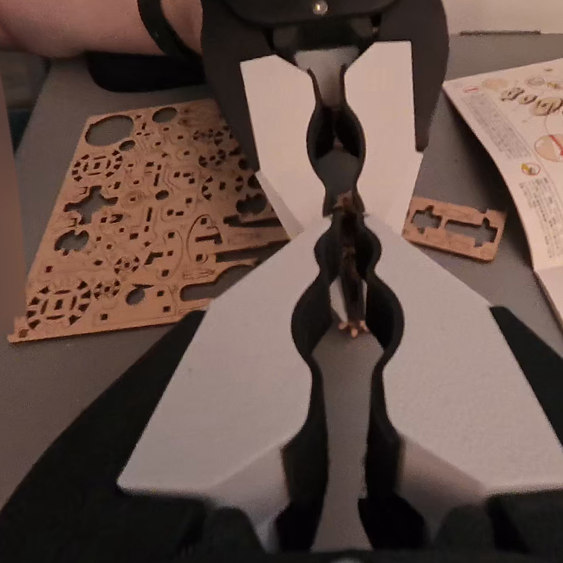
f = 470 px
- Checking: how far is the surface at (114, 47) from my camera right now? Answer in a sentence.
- The surface at (114, 47) appears at a camera distance of 33.4cm.
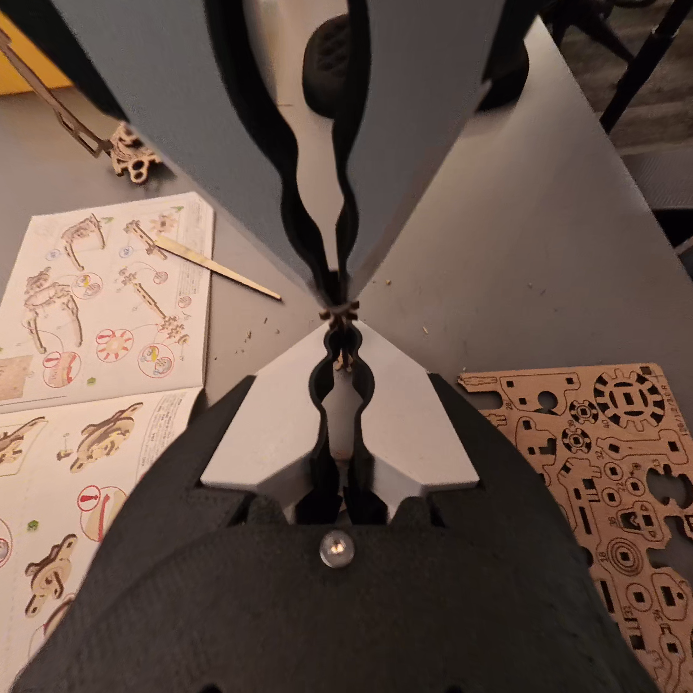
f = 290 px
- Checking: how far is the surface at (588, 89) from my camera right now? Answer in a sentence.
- The surface at (588, 89) appears at a camera distance of 126.2cm.
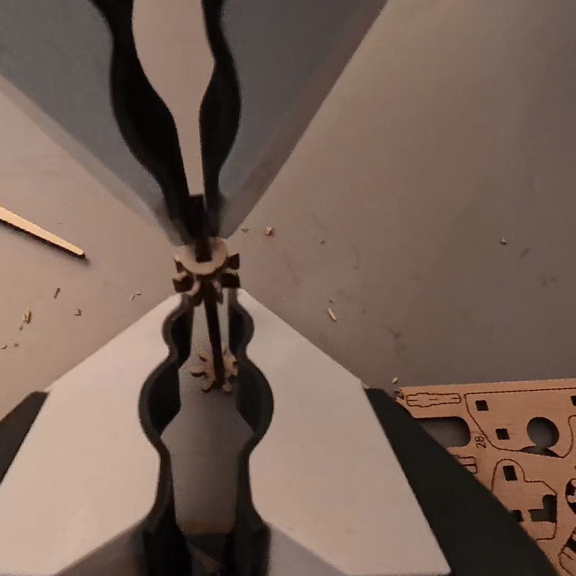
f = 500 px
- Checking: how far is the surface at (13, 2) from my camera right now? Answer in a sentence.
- The surface at (13, 2) appears at a camera distance of 5.3cm.
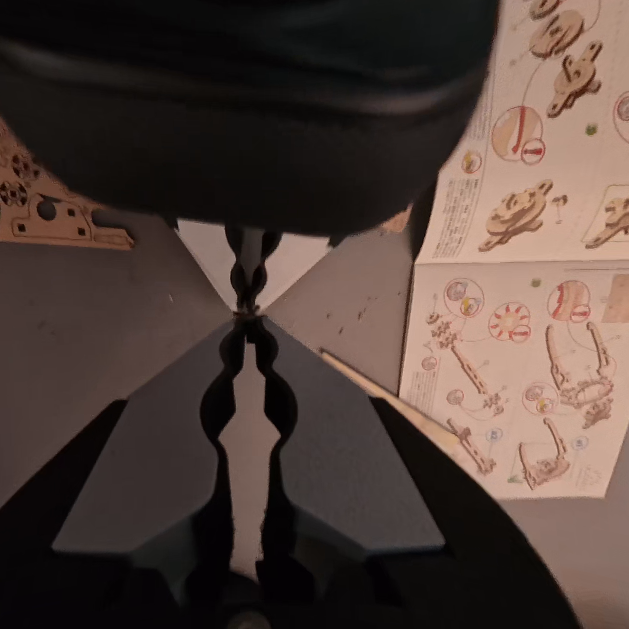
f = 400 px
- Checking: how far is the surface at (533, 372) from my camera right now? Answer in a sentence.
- The surface at (533, 372) appears at a camera distance of 25.5cm.
